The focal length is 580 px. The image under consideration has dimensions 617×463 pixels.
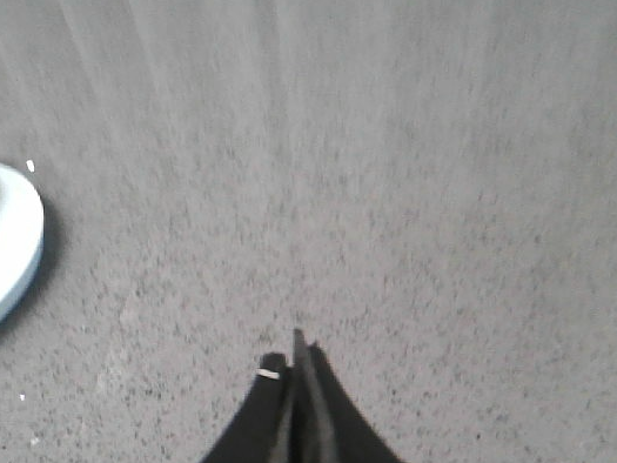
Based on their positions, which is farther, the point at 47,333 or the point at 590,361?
the point at 47,333

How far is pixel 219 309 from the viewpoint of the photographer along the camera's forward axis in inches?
12.60

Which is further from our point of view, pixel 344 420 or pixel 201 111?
pixel 201 111

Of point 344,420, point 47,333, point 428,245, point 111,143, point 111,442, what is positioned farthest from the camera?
point 111,143

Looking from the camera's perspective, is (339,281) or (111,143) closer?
(339,281)

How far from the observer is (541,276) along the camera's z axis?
0.325 meters

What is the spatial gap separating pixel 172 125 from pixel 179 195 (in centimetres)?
9.0

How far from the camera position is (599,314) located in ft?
0.998

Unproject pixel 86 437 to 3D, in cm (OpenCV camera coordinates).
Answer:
(-10.5, 9.7, 27.0)

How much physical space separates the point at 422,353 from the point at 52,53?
47.3 cm

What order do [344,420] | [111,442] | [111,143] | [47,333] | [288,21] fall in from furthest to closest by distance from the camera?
[288,21] → [111,143] → [47,333] → [111,442] → [344,420]

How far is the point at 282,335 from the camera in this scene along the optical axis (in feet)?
1.002

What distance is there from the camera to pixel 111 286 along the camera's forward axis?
338 millimetres

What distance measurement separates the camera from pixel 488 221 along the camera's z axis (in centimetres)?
35.8

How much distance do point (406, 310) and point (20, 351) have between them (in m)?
0.209

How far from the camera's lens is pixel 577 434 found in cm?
25.9

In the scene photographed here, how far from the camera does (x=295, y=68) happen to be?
0.509 m

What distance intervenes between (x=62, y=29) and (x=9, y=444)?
0.467m

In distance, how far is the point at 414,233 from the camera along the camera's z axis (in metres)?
0.355

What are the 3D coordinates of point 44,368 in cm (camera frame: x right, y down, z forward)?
(-13.9, 7.2, 29.9)

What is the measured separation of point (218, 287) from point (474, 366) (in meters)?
0.145

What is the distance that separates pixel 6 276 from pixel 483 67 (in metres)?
0.392

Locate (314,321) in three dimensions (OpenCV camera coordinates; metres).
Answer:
(0.003, 0.048, 0.311)
